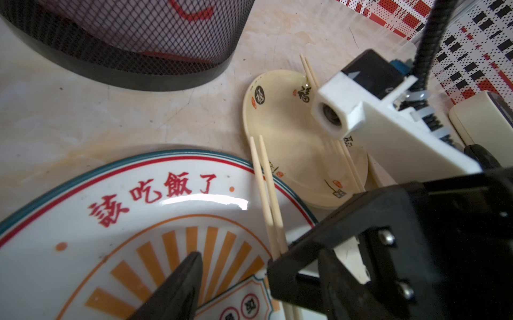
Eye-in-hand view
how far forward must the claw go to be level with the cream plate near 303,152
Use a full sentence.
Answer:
For the fingertips to be even with the cream plate near 303,152, the arm must advance 0.106 m.
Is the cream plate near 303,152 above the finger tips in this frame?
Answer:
Yes.
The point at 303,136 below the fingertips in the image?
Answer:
No.
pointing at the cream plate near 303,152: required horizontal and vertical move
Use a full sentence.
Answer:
Lining up the fingers on the cream plate near 303,152 means moving them 0.046 m right and 0.009 m up.
